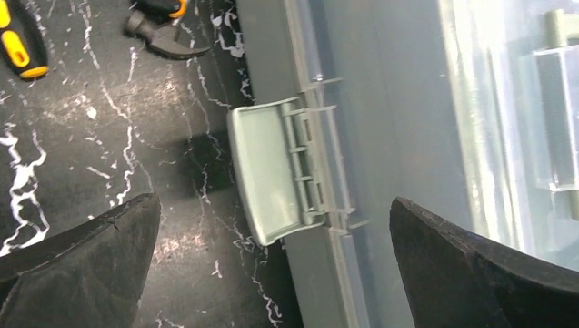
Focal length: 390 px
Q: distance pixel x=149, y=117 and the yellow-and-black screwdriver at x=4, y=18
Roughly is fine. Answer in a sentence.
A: The actual distance between pixel x=149, y=117 and the yellow-and-black screwdriver at x=4, y=18 is close to 11 centimetres.
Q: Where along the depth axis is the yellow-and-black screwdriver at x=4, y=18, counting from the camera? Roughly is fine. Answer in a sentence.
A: From the viewpoint of this photo, the yellow-and-black screwdriver at x=4, y=18 is 24 centimetres away.
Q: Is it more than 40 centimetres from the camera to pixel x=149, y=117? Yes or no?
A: no
